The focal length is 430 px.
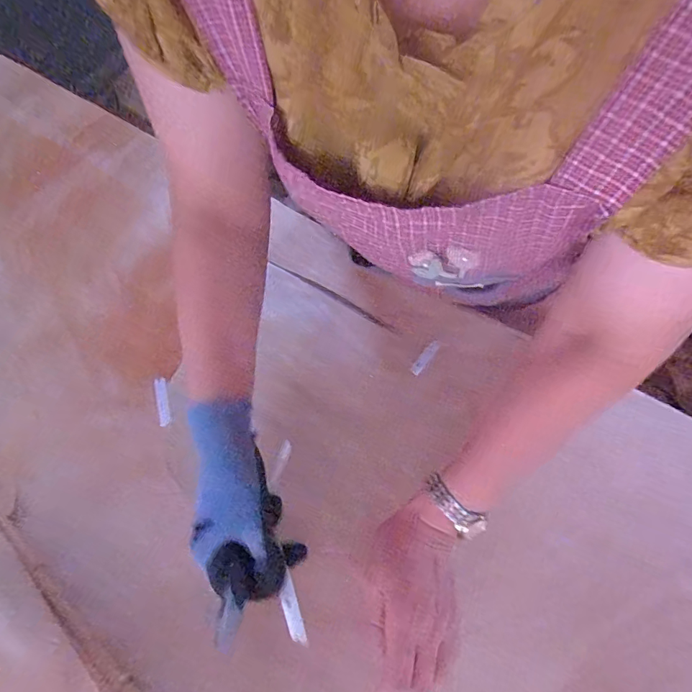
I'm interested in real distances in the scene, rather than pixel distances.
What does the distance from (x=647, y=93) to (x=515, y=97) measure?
0.171 feet

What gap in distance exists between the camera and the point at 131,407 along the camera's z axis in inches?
20.32

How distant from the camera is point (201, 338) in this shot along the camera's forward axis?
38.6 centimetres

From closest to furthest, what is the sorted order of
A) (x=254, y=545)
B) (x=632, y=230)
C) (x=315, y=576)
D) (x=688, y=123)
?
(x=688, y=123) < (x=632, y=230) < (x=254, y=545) < (x=315, y=576)

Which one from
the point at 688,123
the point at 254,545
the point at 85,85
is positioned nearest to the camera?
the point at 688,123

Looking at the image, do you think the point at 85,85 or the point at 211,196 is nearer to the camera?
the point at 211,196

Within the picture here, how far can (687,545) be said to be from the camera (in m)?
0.442

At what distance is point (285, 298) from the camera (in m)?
0.541

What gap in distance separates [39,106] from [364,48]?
2.690ft

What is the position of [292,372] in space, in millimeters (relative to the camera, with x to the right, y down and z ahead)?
(-65, 32, 521)

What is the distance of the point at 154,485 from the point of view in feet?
1.608

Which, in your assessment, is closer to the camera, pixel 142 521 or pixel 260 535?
pixel 260 535

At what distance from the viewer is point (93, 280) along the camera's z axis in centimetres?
60.6

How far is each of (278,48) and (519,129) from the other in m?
0.131

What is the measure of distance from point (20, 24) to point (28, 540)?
623 millimetres

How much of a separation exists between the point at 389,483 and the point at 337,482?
5.9 centimetres

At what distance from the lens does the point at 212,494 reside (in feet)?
1.213

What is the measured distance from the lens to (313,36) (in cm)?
21.1

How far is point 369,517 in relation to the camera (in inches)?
18.33

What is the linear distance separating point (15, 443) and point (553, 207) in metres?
0.603

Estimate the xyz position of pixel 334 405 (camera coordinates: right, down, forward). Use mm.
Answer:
(-14, 72, 518)

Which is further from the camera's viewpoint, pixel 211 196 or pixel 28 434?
pixel 28 434

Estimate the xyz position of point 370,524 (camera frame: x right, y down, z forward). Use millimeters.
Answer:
(27, 192, 462)
